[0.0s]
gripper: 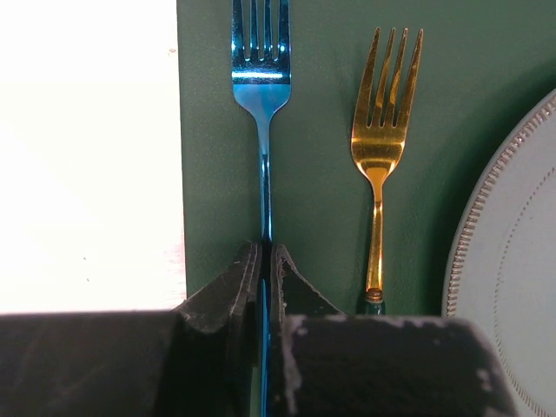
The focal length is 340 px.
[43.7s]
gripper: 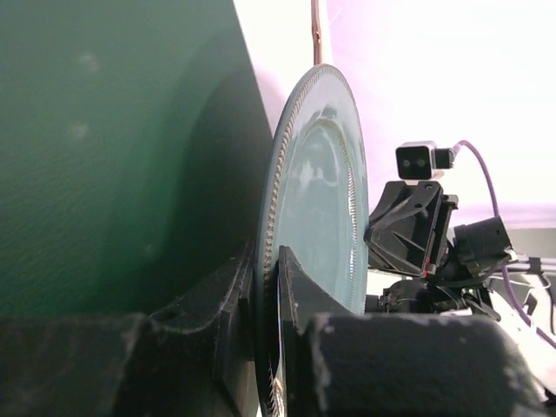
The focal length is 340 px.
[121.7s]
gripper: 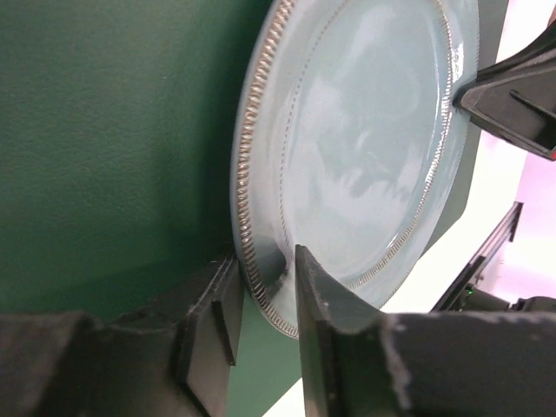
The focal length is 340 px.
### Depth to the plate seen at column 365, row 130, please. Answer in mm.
179

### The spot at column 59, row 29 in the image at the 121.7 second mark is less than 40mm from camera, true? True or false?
false

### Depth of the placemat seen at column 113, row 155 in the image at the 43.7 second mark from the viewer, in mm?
98

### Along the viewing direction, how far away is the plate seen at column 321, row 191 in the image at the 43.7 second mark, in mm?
222

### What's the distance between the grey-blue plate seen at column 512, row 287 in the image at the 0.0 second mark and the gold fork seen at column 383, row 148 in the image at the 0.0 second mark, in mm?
90

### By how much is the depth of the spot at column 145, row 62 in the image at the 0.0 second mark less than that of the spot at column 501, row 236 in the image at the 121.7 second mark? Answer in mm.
516

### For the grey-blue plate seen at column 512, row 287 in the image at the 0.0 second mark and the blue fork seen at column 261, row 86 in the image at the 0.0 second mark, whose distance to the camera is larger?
grey-blue plate

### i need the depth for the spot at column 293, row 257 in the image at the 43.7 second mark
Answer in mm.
123

